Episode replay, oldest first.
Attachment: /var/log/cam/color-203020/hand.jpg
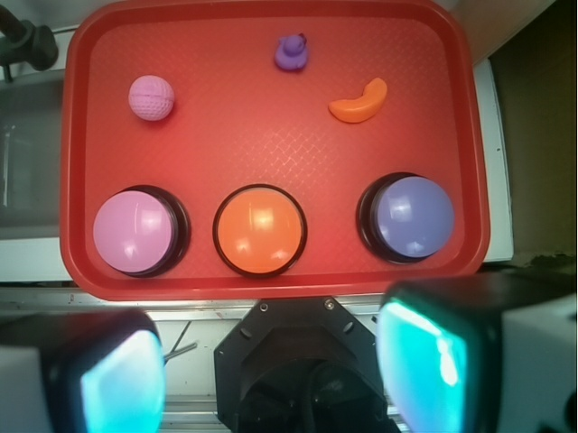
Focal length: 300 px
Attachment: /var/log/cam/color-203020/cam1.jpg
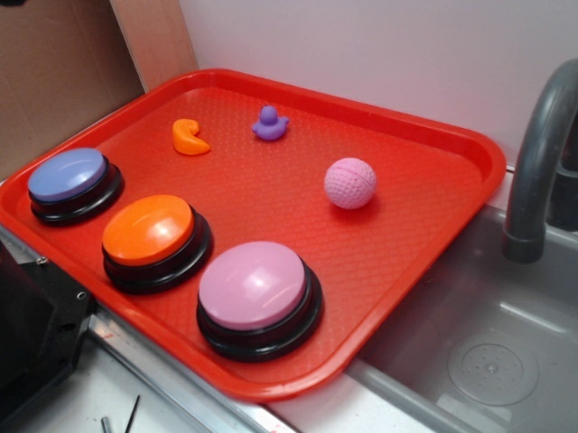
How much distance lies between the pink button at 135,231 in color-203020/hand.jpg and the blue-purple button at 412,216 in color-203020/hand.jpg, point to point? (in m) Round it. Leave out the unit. 0.24
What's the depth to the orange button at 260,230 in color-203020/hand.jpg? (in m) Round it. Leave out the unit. 0.26
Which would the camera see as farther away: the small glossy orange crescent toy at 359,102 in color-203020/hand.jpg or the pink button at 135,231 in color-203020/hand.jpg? small glossy orange crescent toy
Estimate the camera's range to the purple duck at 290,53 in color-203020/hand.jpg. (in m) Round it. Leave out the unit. 0.29
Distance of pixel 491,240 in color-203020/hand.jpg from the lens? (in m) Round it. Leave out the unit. 0.31
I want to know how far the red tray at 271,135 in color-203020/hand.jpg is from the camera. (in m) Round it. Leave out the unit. 0.30
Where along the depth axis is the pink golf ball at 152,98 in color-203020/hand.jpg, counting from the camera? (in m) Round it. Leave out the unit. 0.27
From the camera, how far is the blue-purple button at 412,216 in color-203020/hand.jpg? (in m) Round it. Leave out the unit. 0.26
